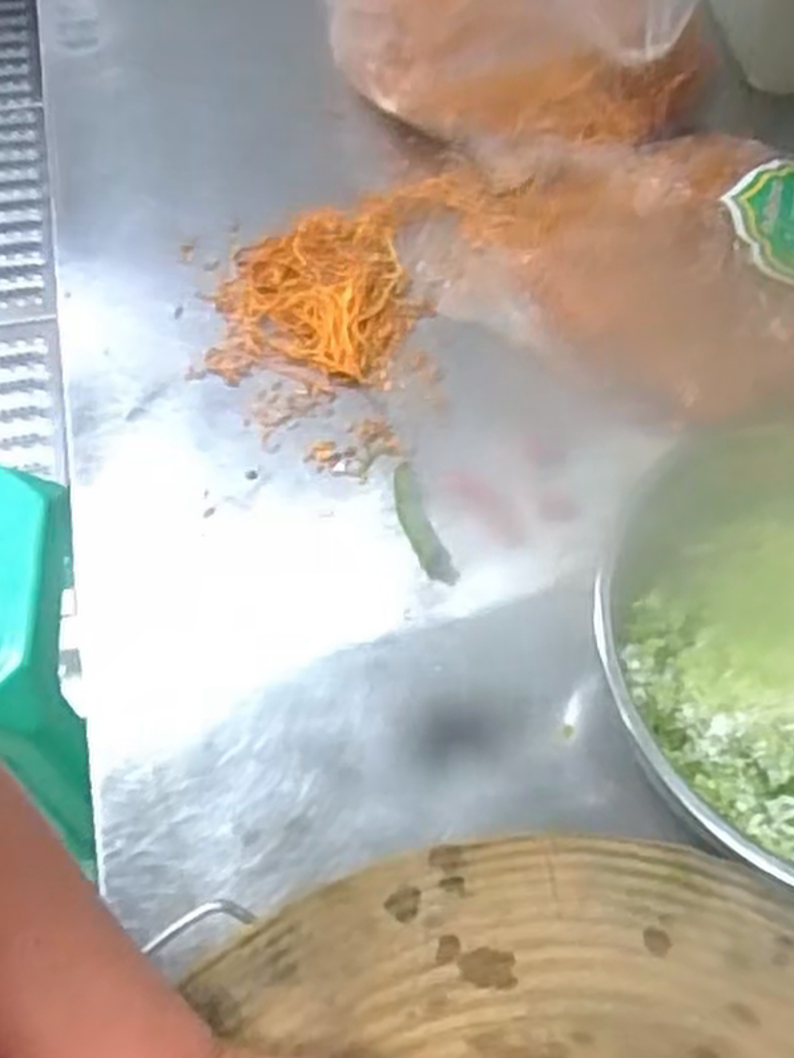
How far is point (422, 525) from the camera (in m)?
0.587
